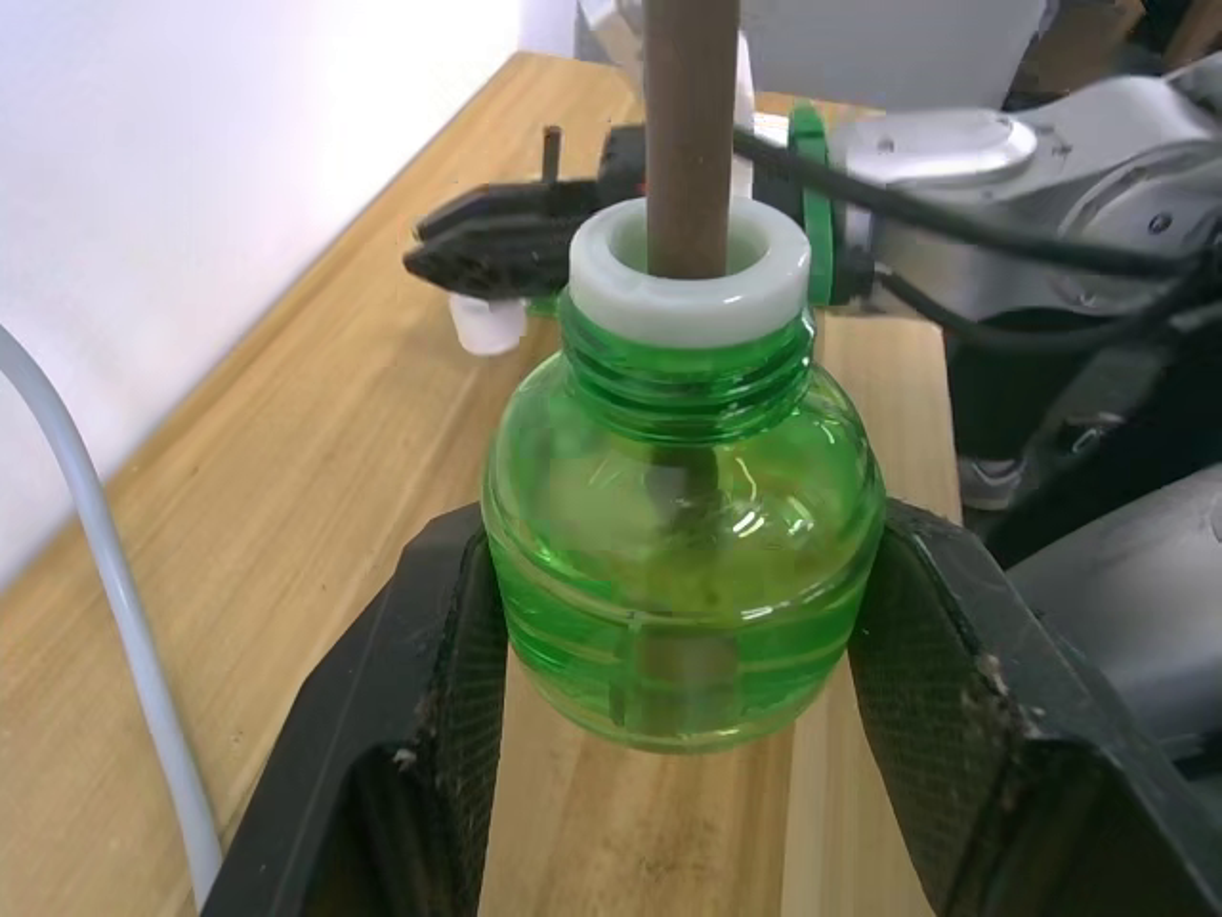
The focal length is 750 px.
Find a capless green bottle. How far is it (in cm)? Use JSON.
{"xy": [678, 554], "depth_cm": 7.0}
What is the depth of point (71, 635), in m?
0.223
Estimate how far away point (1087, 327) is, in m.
0.234
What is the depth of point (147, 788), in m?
0.196
